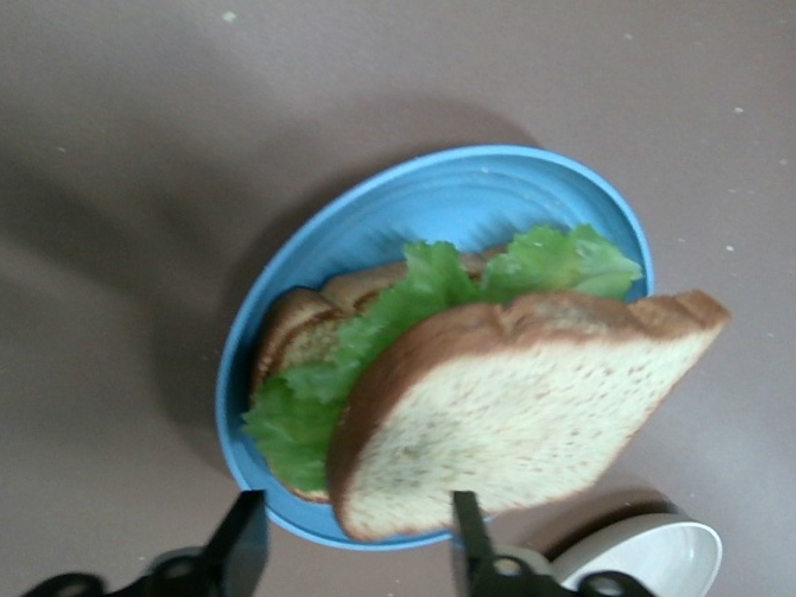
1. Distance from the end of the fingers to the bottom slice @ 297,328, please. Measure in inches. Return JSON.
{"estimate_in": 2.6}
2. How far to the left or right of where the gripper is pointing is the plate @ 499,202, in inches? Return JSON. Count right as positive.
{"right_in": 2.1}
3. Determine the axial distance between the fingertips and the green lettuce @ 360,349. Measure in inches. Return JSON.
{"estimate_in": 0.3}
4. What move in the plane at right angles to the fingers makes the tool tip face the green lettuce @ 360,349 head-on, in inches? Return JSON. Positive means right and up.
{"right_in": 0.0, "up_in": 2.0}
